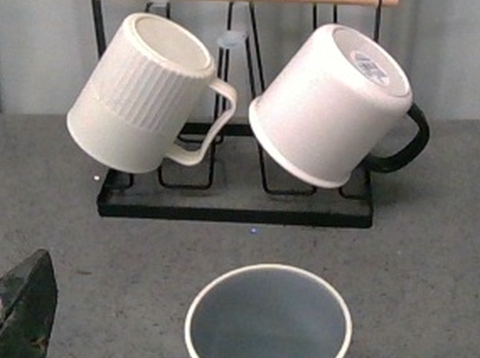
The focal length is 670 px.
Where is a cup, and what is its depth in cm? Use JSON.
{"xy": [342, 91], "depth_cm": 44.9}
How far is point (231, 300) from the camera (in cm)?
36.9
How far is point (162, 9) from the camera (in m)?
0.549
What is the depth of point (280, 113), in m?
0.477
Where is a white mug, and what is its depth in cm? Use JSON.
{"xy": [268, 331], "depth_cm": 39.1}
